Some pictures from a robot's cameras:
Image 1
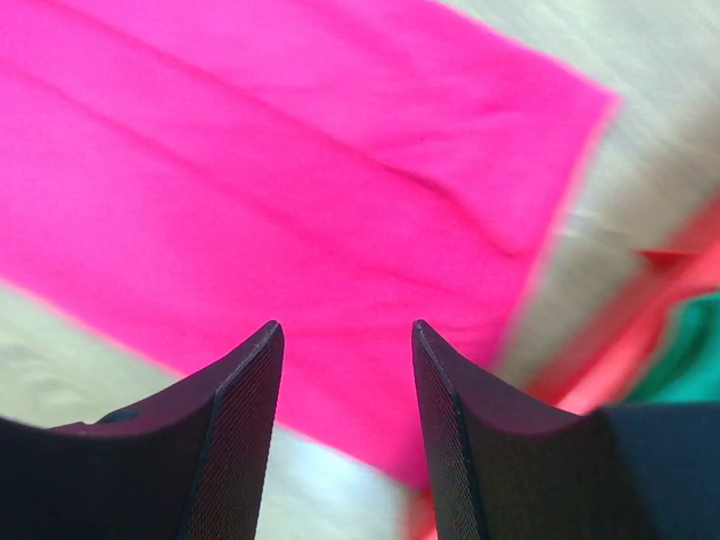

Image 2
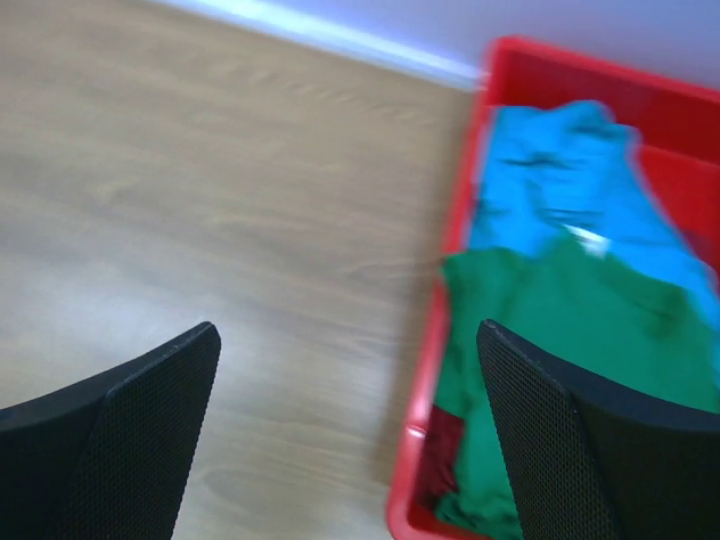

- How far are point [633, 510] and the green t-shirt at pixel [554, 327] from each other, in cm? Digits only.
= 28.7
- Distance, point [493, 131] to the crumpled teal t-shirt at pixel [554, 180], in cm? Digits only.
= 7.3
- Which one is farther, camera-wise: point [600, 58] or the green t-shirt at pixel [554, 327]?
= point [600, 58]
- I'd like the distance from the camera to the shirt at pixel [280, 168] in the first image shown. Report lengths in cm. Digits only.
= 25.1
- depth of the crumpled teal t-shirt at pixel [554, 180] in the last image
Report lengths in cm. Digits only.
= 41.6
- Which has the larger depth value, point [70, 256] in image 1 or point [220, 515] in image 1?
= point [70, 256] in image 1
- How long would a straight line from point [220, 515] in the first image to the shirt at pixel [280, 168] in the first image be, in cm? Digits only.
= 19.6
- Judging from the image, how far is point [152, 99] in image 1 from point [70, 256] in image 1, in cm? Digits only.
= 10.3
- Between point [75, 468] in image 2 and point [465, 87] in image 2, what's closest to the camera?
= point [75, 468] in image 2
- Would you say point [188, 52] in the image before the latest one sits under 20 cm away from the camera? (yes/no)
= No
